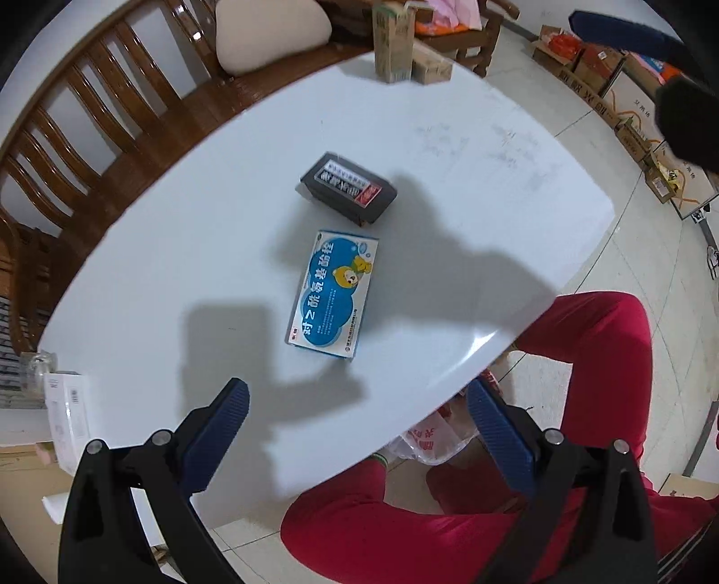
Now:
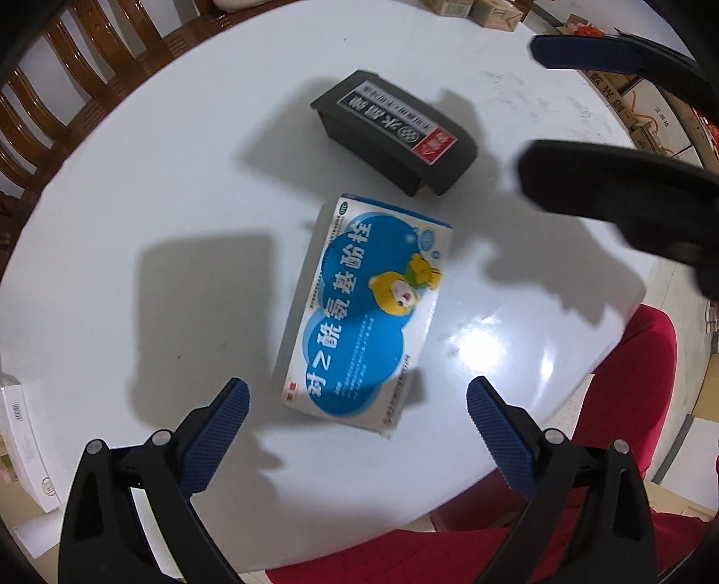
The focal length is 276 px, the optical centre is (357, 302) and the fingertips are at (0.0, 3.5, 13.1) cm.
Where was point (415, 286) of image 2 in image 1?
[357, 272]
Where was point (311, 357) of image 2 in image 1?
[304, 313]
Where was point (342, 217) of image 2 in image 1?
[318, 241]
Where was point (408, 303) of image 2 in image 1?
[354, 281]
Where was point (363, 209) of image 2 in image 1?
[329, 236]
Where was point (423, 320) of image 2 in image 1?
[363, 290]
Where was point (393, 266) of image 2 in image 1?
[345, 263]
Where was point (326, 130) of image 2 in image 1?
[311, 193]
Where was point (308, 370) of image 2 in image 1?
[303, 321]
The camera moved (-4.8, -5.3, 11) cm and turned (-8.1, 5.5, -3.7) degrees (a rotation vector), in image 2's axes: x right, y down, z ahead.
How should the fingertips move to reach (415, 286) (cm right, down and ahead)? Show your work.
Match in image 1: (357, 272)
Lens distortion: small
Corrected for the turn = (357, 272) rotated by (8.1, -5.5, 3.7) degrees = (333, 231)
Disparity in x = 333 − 415 = -82 px
Pixels from centre = 333 − 357 = -24 px
Depth = (focal length × move right − pixels from centre × move ahead) ÷ disparity = (276 × (-4.8) − (-24) × 11) ÷ (-82) = (-1324.8 − (-264)) ÷ (-82) = -1060.8 ÷ (-82) = 12.9 cm
Right of the camera = (x − centre x) × depth ÷ focal length = (415 − 357) × 12.9 ÷ 276 = 2.7 cm
Down from the camera = (y − centre y) × depth ÷ focal length = (286 − 302) × 12.9 ÷ 276 = -0.7 cm
From the fingertips = (right, down, depth) − fingertips = (2.7, -0.7, 12.9) − (0.0, 3.5, 13.1) = (2.7, -4.2, -0.2) cm
Between the fingers? no
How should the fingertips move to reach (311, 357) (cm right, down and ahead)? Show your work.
Match in image 1: (304, 313)
Lens distortion: small
Corrected for the turn = (304, 313) rotated by (8.1, -5.5, 3.7) degrees = (276, 269)
Disparity in y = 269 − 357 = -88 px
Pixels from centre = 269 − 302 = -33 px
Depth = (focal length × move down − pixels from centre × move ahead) ÷ disparity = (276 × (-5.3) − (-33) × 11) ÷ (-88) = (-1462.8 − (-363)) ÷ (-88) = -1099.8 ÷ (-88) = 12.5 cm
Right of the camera = (x − centre x) × depth ÷ focal length = (311 − 357) × 12.5 ÷ 276 = -2.1 cm
Down from the camera = (y − centre y) × depth ÷ focal length = (357 − 302) × 12.5 ÷ 276 = 2.5 cm
From the fingertips = (right, down, depth) − fingertips = (-2.1, 2.5, 12.5) − (0.0, 3.5, 13.1) = (-2.1, -1.0, -0.6) cm
Between the fingers? maybe
